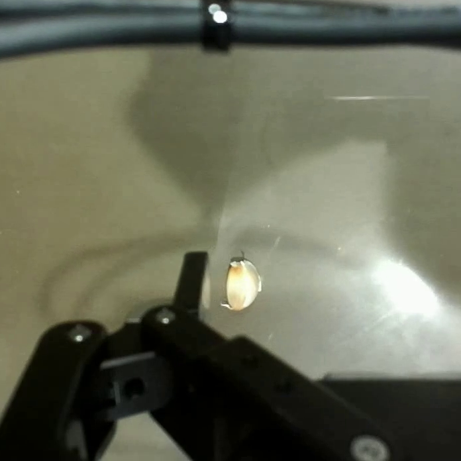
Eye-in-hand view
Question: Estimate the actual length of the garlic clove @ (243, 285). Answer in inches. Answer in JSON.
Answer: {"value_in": 1.3}

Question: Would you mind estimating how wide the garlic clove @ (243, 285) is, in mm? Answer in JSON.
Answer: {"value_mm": 22}

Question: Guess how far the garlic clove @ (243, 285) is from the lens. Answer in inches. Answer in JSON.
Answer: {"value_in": 11.5}

